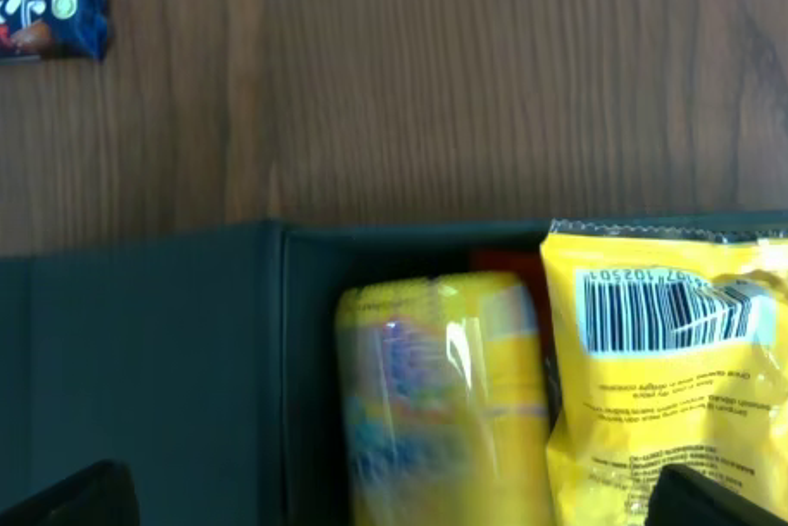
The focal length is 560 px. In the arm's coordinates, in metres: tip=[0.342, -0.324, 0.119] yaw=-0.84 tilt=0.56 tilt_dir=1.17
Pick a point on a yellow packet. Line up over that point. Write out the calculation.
Yellow packet: at (745, 350)
Where the gripper would land: (444, 420)
Gap right in the picture ≈ 0.073 m
Gap up in the picture ≈ 0.023 m
Picture right, in the arm's axes = (cos(yaw), sin(yaw)) = (cos(-0.84), sin(-0.84)) = (0.667, -0.745)
Picture up, in the arm's axes = (-sin(yaw), cos(yaw)) = (0.745, 0.667)
Move = gap right × picture right + gap up × picture up = 0.073 × (0.667, -0.745) + 0.023 × (0.745, 0.667) = (0.066, -0.039) m
Target = tip + move = (0.342, -0.324) + (0.066, -0.039) = (0.408, -0.363) m
Distance to move = √(0.066² + (-0.039)²) = 0.077 m
Lined up before the move (within 0.02 m)? 0.077 ≥ 0.02, so no
